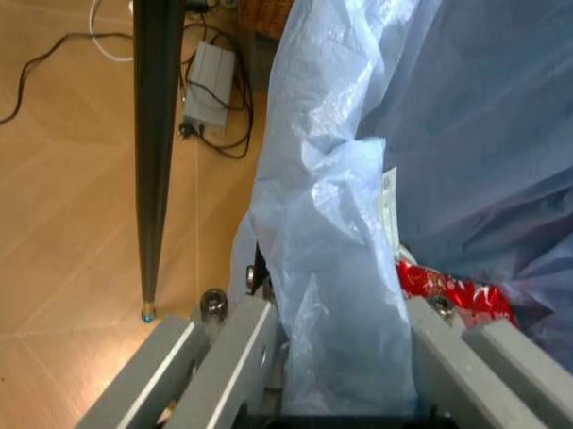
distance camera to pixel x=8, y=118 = 81.8 cm
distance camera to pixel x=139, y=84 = 32.0 cm
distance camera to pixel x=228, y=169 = 96.7 cm
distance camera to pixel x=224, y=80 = 102.2 cm
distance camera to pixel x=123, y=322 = 73.8 cm
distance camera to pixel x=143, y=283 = 61.3 cm
